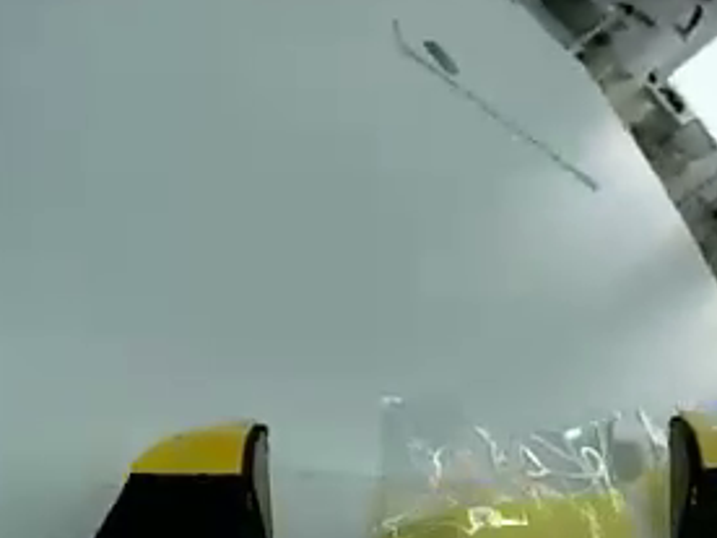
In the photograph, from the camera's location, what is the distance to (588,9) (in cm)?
278.9

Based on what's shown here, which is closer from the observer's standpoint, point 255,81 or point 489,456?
point 489,456

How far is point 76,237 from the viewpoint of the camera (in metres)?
0.145

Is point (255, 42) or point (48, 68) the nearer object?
point (48, 68)

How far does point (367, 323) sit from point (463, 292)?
0.074 meters

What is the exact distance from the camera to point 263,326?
177mm

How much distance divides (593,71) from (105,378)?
12.272 ft

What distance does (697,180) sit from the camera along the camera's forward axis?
433.2 centimetres

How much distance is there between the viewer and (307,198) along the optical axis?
0.746ft

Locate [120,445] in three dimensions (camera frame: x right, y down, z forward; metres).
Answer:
(-0.060, 0.045, 0.124)

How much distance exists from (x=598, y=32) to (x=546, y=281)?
3.383 meters

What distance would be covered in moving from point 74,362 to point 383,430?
0.339 feet

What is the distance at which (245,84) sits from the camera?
0.238 m

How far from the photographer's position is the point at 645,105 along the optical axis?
4.291 metres

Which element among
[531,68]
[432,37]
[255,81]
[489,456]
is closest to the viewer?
[489,456]

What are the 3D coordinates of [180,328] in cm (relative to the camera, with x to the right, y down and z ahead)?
(-5.2, 1.9, 15.5)

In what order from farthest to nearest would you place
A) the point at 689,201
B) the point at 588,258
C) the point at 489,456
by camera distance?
the point at 689,201 > the point at 588,258 > the point at 489,456

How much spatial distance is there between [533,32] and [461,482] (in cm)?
92.4

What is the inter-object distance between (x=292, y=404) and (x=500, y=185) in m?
0.262

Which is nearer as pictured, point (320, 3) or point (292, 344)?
point (292, 344)

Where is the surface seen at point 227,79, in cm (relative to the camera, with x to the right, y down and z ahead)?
(-6.1, -8.1, 23.1)

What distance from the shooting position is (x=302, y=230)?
0.215 m

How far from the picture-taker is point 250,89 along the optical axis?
239 millimetres
